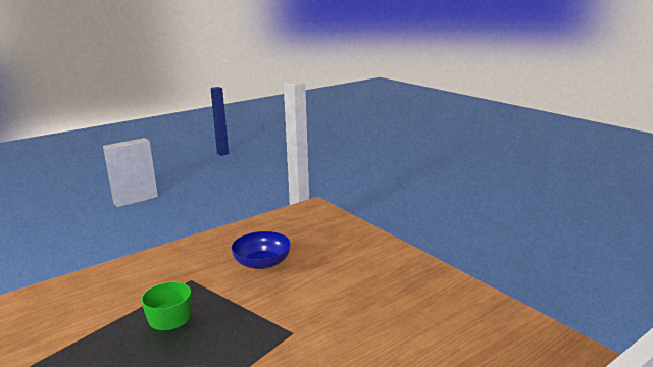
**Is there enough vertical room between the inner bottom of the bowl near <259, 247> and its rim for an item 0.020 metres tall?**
yes

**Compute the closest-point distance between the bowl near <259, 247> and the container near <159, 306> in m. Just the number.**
0.115

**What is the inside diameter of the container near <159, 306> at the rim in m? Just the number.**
0.067

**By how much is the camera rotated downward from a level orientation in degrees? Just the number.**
22

